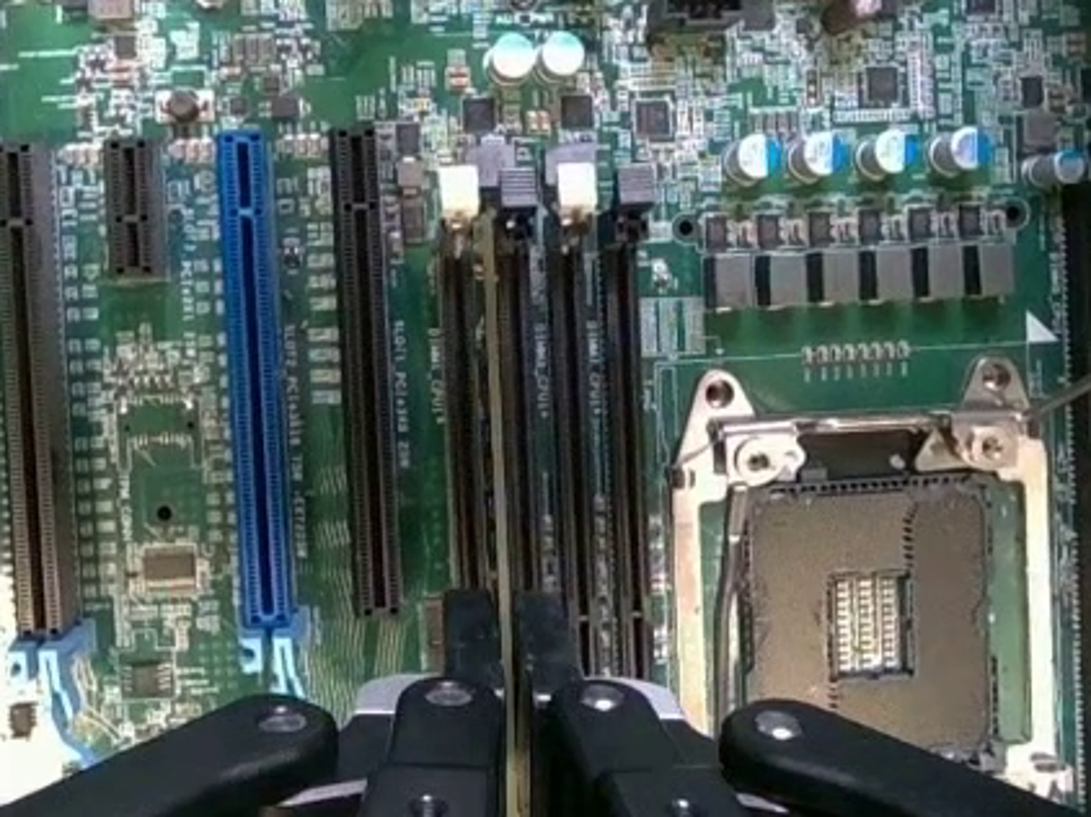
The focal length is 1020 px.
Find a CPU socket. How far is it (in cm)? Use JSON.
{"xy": [864, 601], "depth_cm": 20.0}
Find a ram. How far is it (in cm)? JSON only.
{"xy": [505, 458], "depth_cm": 19.4}
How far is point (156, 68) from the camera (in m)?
0.19
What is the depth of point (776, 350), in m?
0.20
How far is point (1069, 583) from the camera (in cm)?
20.4
